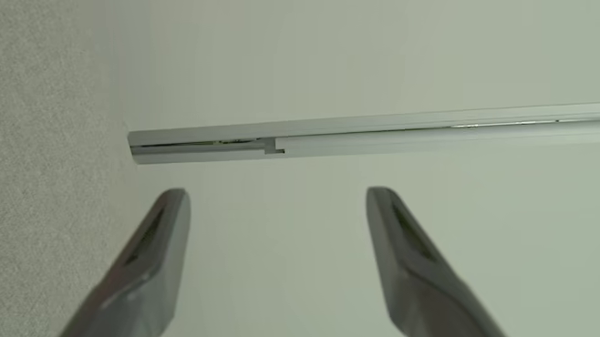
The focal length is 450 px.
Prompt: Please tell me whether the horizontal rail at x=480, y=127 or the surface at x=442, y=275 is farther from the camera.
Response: horizontal rail at x=480, y=127

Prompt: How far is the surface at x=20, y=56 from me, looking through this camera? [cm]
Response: 23.1

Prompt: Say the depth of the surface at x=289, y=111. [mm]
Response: 744

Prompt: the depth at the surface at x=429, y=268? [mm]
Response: 81

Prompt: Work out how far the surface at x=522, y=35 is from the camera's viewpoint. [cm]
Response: 70.3

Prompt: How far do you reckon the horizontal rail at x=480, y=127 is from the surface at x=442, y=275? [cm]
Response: 76.2

